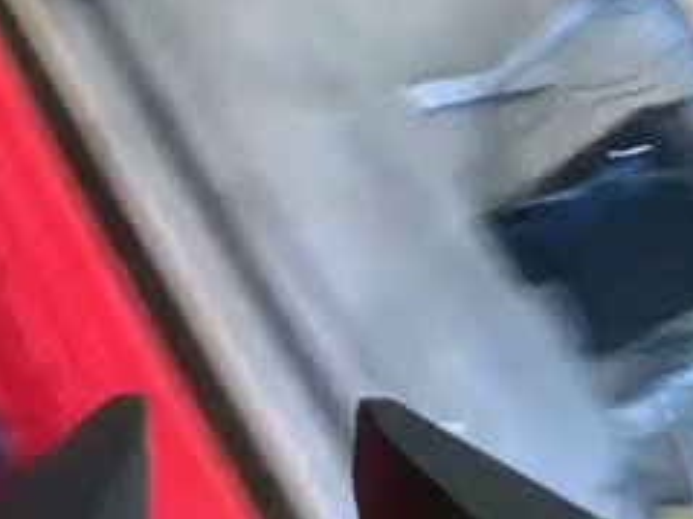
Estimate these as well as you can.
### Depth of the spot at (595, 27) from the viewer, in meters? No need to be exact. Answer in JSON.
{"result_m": 2.79}

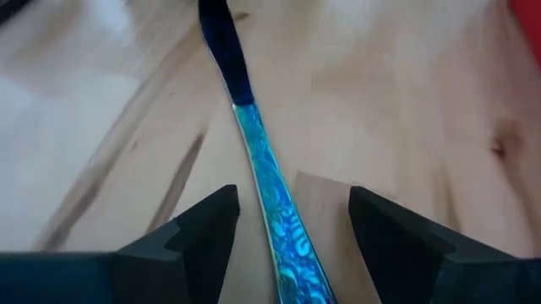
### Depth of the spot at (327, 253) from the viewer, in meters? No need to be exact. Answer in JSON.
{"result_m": 0.10}

